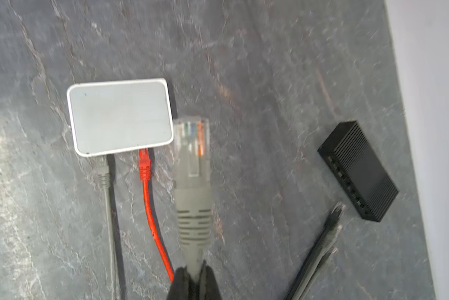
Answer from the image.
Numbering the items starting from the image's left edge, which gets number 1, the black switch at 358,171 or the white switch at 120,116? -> the white switch
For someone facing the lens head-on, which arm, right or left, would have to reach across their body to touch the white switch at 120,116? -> left
